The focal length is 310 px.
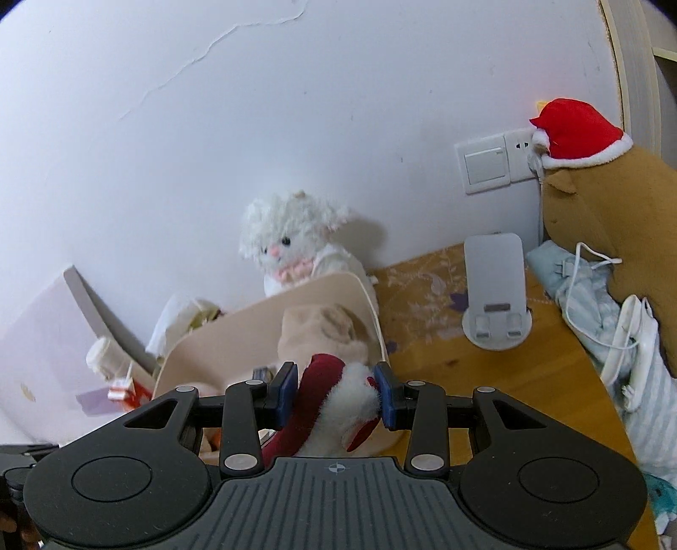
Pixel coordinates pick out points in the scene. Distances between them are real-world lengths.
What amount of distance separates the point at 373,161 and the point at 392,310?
0.214m

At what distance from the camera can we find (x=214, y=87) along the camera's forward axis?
328mm

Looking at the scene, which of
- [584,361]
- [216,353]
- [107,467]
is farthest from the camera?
[216,353]

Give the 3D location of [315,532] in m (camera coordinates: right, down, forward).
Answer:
(-0.003, 0.037, 0.040)

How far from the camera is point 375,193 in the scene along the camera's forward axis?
46.0cm

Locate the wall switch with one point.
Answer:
(486, 165)

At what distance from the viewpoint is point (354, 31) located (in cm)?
31.9

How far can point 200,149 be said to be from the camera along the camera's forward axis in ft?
1.205

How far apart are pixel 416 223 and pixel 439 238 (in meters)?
0.049

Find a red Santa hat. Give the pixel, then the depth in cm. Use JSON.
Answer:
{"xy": [575, 132], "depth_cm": 30.5}

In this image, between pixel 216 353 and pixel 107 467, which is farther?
pixel 216 353

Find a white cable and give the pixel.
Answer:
[565, 309]

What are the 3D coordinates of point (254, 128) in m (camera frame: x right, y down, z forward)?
(-0.105, -0.216, 0.379)

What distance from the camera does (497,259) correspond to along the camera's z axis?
302 mm

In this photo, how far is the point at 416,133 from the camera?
0.401m

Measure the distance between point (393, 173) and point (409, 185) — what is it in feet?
0.098

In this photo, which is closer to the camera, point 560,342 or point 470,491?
point 470,491

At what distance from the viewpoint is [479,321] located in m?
0.323

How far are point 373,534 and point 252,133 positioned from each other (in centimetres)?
43.8

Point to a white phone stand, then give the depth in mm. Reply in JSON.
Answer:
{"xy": [495, 288], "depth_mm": 308}

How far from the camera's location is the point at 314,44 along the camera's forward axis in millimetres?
333
